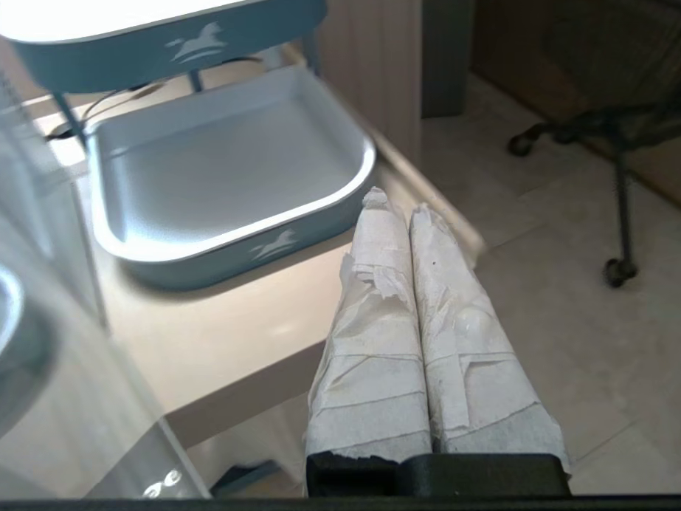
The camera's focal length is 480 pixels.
Relative to the camera, the point at <65, 7> sits at a depth of 0.5 meters.
In camera coordinates, the point at <458, 64> has a depth of 2.2 meters.
In the comparison between the point at <638, 259> and the point at <648, 467>, the closer to the camera is the point at <648, 467>.
Going straight from the point at <451, 105> to the point at <458, 64> covers 0.2 meters.
Taking depth into account, the point at <648, 467> and the point at <596, 272> are 0.7 meters apart.
Relative to the camera, the point at <596, 272> sits at a depth of 1.6 meters.
